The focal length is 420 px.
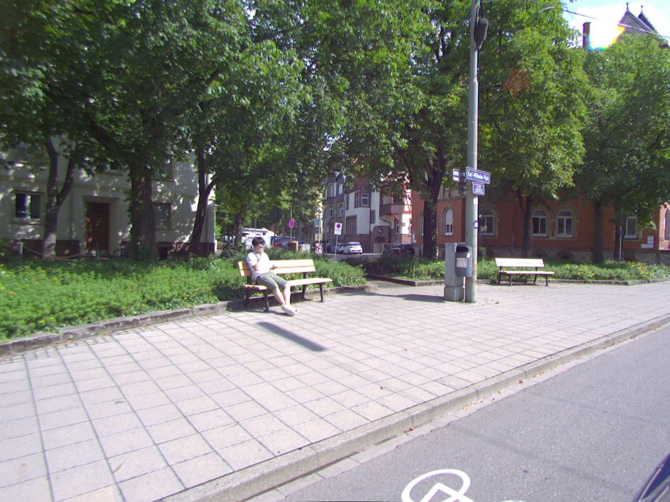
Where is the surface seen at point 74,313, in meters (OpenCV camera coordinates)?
(-3.33, 0.77, 5.46)

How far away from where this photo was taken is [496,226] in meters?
34.5

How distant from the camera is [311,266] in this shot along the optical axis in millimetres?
10161

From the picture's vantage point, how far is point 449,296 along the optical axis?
32.0 ft

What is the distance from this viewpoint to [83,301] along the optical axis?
223 inches

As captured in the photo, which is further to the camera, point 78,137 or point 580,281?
point 580,281

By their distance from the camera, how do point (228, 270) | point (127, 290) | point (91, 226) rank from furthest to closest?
point (91, 226) → point (228, 270) → point (127, 290)

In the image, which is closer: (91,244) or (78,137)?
(78,137)

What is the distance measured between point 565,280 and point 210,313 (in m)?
12.8

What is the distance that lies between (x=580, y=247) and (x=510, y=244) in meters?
5.52

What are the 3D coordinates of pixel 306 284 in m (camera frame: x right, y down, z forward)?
(-0.62, 0.71, 9.19)

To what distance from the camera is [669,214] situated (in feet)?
109

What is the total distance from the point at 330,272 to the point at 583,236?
3081 centimetres

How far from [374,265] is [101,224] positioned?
18.0 meters

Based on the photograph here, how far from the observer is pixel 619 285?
1433cm

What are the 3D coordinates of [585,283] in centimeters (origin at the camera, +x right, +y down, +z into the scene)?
(883, 109, 1434)

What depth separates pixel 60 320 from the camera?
5.35 meters

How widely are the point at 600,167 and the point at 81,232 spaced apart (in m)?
26.9

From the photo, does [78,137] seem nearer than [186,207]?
Yes

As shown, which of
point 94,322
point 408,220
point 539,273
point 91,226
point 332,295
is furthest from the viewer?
point 408,220

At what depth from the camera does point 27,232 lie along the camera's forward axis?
867 inches

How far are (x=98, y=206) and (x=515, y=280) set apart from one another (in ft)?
76.5

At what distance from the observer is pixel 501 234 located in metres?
34.3
